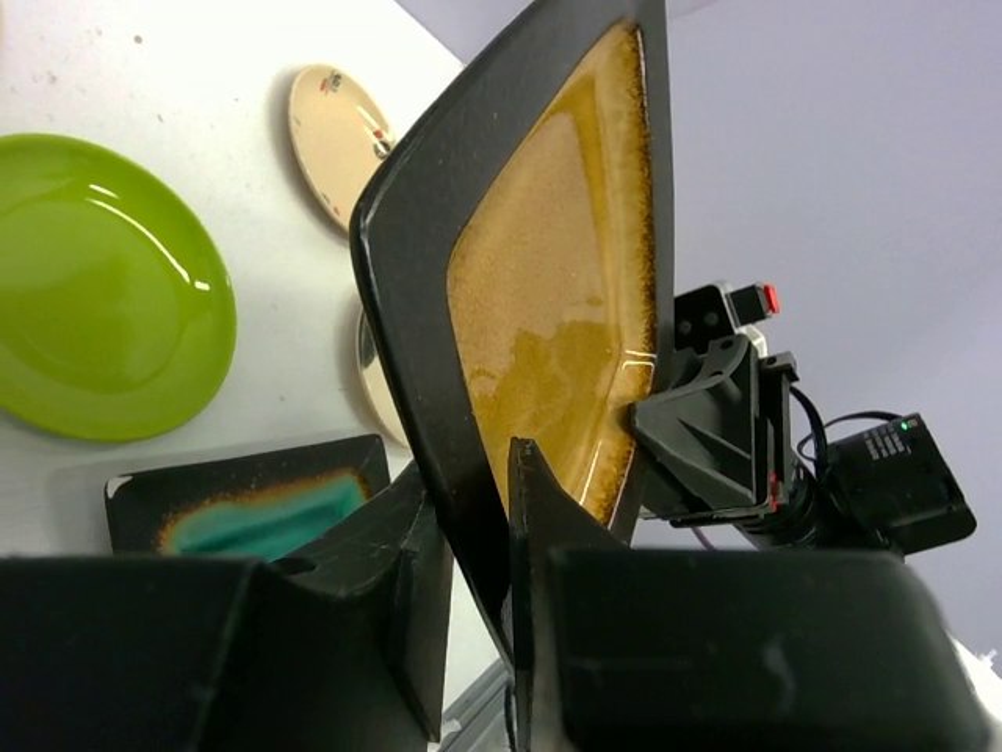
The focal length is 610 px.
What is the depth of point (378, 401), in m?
0.494
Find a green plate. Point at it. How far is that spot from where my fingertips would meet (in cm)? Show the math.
Where the fingertips would meet: pixel (481, 451), depth ≈ 14.9 cm
Green plate: pixel (116, 296), depth ≈ 30.9 cm
Forward = object depth - fingertip depth = 30.9 - 14.9 = 16.0 cm
Right of the fingertips ≈ -19.2 cm
Down from the fingertips ≈ -6.1 cm
Straight-line distance = √(forward² + right² + down²) = √(16.0² + (-19.2)² + (-6.1)²) = 25.7 cm
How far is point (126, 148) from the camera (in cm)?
33.3
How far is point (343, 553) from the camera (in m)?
0.079
